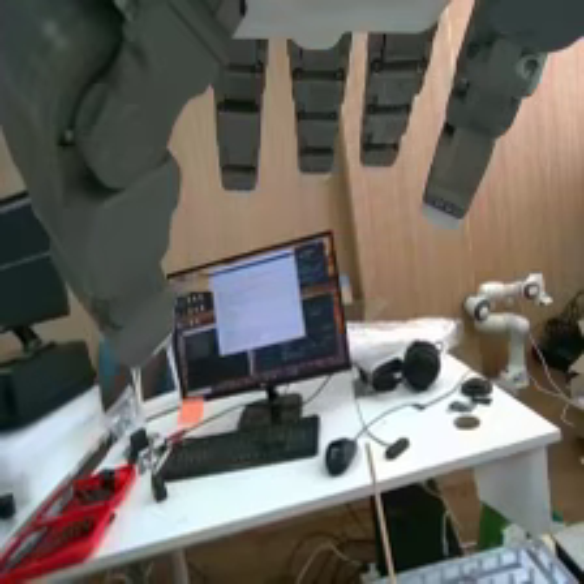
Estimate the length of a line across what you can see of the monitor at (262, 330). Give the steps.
Actual size ≈ 52.6 cm
Edge pixels: (176, 343), (342, 319)
Apparent size = √((342 − 176)² + (343 − 319)²) = 168 px
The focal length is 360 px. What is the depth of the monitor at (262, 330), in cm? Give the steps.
Depth = focal length × actual size ÷ apparent size = 360 × 52.6 ÷ 168 = 112.7 cm
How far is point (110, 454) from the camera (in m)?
1.134
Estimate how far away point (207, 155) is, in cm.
280.9
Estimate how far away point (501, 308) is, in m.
2.767
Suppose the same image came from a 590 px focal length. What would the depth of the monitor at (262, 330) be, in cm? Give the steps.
Depth = focal length × actual size ÷ apparent size = 590 × 52.6 ÷ 168 = 184.7 cm
